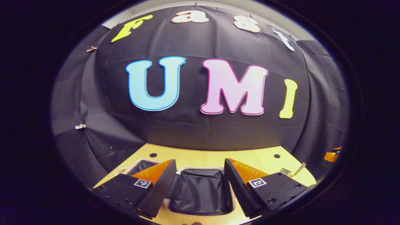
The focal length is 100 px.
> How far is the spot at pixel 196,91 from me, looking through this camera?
46.1 cm.
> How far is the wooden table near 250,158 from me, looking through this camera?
53.7 cm.
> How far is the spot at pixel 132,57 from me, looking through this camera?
39.8 cm.
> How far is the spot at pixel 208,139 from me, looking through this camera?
56.7 cm.
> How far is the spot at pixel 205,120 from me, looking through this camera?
51.3 cm.
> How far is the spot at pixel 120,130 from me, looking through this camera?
54.2 cm.
